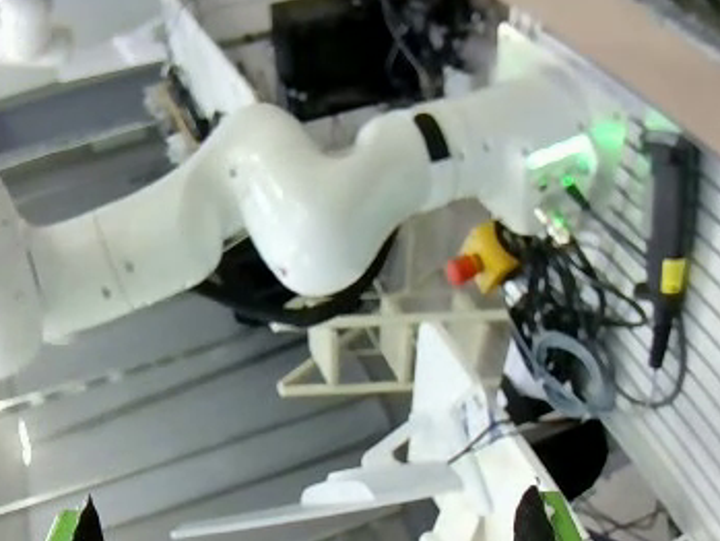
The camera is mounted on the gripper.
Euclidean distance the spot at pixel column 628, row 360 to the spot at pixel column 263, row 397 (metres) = 2.90
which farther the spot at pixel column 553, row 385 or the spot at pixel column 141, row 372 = spot at pixel column 141, row 372
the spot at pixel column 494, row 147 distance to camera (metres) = 0.79
